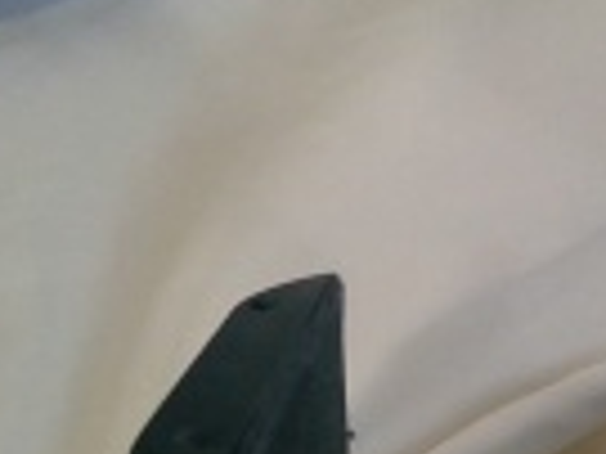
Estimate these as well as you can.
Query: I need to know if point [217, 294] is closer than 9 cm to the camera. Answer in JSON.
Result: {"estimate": false}
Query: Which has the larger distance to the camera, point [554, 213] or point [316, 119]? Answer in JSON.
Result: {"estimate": "point [316, 119]"}
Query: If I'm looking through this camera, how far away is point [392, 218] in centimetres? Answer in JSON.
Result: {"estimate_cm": 18.0}
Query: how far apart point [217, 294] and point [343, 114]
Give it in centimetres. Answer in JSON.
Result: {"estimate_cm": 4.6}
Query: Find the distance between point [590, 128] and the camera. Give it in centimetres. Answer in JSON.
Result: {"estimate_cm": 18.1}
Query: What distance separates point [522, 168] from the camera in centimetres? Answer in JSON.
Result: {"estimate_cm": 17.8}
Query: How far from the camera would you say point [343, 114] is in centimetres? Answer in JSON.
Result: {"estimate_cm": 20.0}
